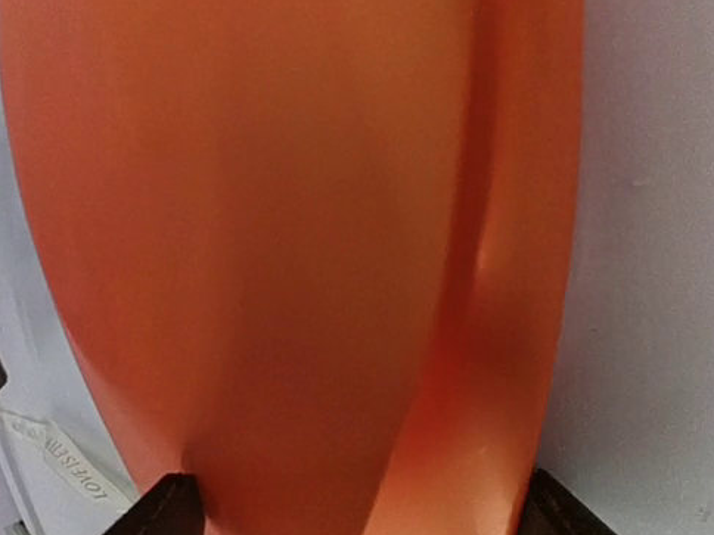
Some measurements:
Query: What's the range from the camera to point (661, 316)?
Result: 8 cm, roughly.
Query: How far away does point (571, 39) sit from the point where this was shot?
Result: Approximately 7 cm.
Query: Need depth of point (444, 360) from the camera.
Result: Looks like 9 cm.
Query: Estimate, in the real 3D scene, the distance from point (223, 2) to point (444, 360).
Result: roughly 10 cm
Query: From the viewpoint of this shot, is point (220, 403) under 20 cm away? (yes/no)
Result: yes
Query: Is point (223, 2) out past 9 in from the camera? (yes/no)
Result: no
